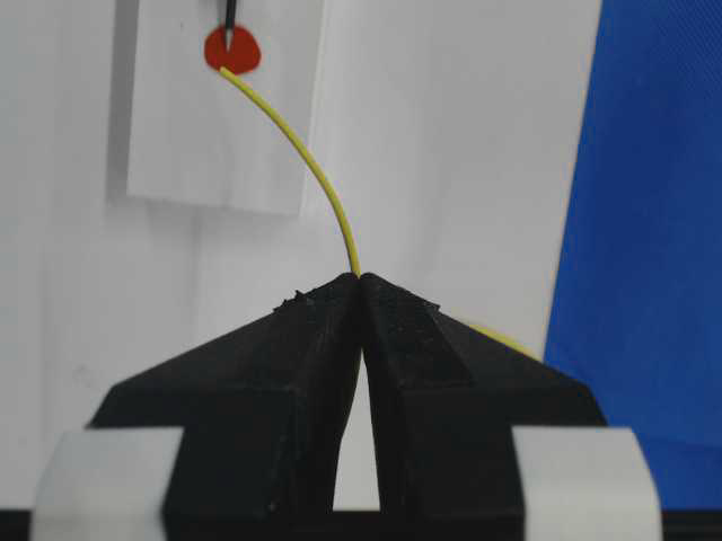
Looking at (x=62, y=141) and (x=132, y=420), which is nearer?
(x=132, y=420)

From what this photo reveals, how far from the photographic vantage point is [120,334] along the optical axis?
250 mm

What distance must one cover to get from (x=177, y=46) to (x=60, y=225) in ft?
0.245

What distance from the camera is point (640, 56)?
0.241 m

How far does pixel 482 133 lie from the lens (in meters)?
0.241

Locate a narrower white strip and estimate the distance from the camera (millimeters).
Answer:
(213, 135), 220 millimeters

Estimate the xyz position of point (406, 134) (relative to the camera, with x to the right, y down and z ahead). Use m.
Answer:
(0.019, -0.044, 0.241)

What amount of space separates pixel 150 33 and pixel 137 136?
31 mm

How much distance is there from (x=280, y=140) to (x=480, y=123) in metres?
0.069

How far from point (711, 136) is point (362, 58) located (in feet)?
0.401

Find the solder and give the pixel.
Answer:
(304, 147)

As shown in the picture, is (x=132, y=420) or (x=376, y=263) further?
(x=376, y=263)

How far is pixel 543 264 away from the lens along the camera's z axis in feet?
0.823

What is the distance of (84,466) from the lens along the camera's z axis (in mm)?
66

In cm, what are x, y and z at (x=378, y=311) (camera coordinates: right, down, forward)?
(0.5, 0.8, 12.1)

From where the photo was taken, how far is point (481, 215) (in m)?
0.246

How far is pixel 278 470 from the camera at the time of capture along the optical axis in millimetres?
66

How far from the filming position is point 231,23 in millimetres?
211

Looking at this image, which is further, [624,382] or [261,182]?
[624,382]
